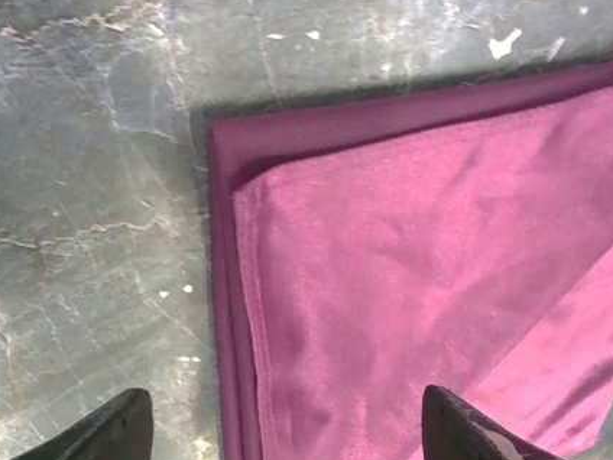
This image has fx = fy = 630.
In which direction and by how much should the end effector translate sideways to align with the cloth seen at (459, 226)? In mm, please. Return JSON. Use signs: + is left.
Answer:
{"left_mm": -60}
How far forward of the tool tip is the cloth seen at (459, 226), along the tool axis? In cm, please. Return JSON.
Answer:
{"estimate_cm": 7.9}
